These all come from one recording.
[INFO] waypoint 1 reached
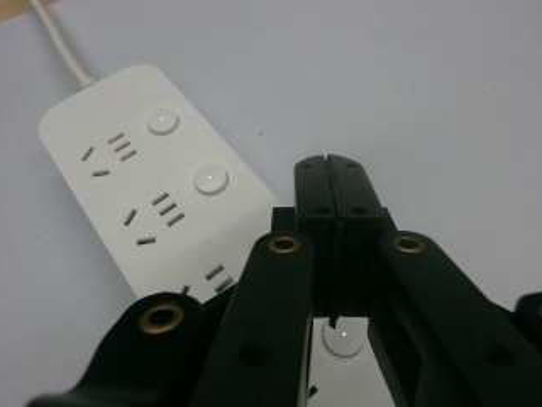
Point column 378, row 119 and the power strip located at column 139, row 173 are 13.4 centimetres apart.
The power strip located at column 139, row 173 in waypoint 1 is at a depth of 16.8 centimetres.
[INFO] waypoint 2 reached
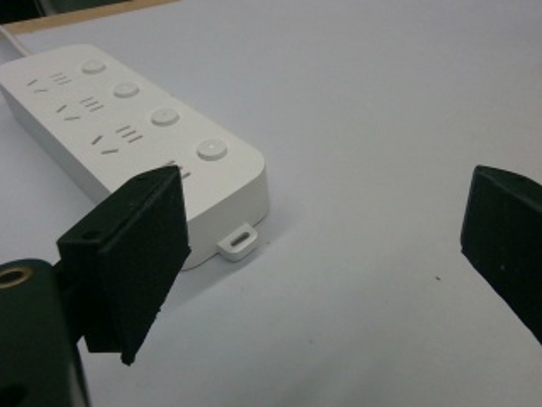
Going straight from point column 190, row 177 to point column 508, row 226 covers 13.2 centimetres.
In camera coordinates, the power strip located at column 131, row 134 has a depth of 19.9 centimetres.
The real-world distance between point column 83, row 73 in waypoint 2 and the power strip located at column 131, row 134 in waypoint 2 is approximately 8.3 centimetres.
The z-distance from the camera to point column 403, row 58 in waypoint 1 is 23.3 centimetres.
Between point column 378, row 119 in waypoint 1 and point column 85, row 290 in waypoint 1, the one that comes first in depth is point column 85, row 290 in waypoint 1.
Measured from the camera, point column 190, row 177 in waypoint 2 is 17.4 centimetres away.
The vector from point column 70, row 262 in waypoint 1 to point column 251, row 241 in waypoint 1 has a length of 9.8 centimetres.
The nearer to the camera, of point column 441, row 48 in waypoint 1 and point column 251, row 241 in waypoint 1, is point column 251, row 241 in waypoint 1.
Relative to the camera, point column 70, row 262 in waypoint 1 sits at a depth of 18.6 centimetres.
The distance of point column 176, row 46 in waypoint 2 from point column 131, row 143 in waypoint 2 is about 20.0 centimetres.
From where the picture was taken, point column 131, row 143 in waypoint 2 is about 19.4 centimetres away.
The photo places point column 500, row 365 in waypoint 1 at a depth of 4.7 centimetres.
